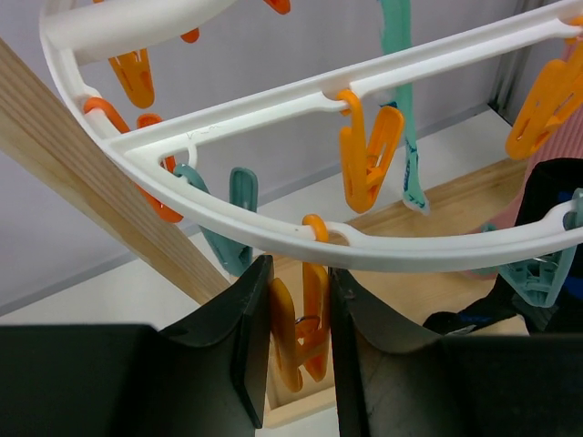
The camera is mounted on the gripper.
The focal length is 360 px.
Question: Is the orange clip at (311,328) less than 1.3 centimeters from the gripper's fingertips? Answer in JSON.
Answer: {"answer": false}

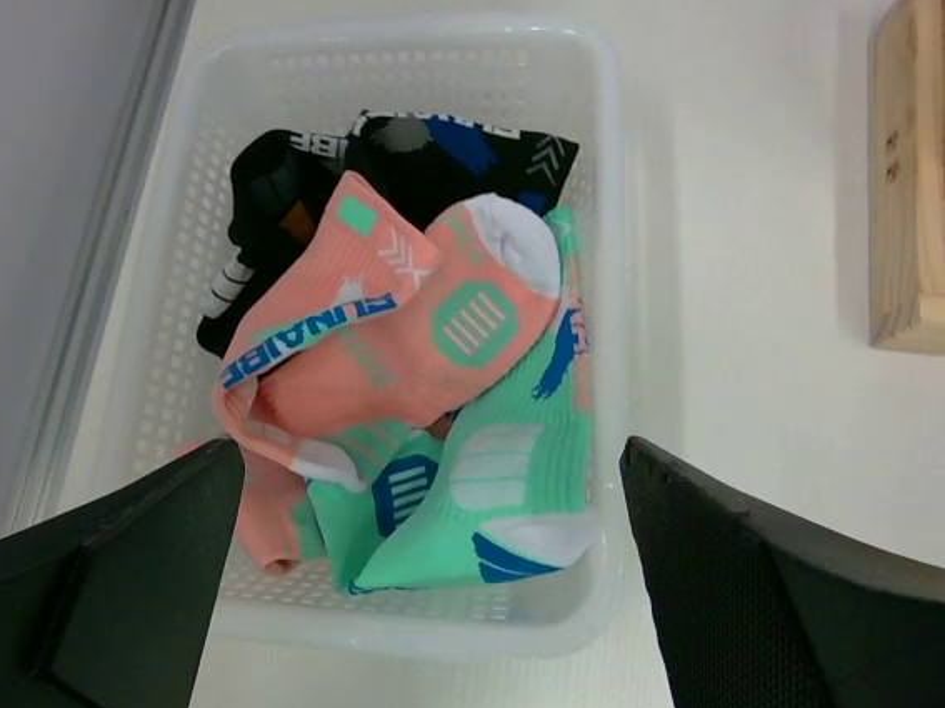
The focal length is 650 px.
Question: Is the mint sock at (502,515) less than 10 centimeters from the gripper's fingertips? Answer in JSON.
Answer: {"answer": false}

